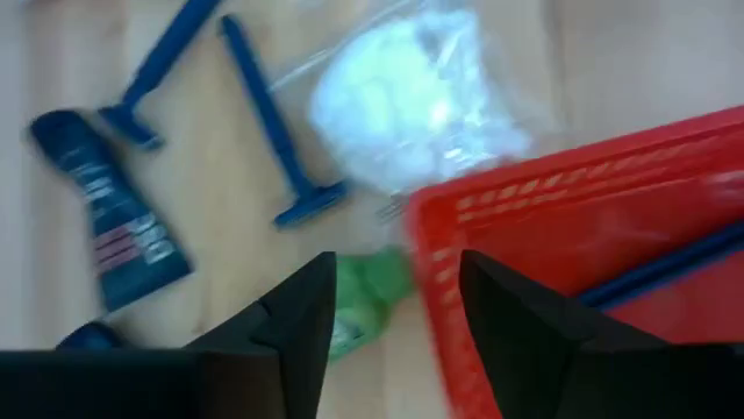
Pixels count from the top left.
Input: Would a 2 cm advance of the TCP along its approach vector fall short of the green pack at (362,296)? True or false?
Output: true
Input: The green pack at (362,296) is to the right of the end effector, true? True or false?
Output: false
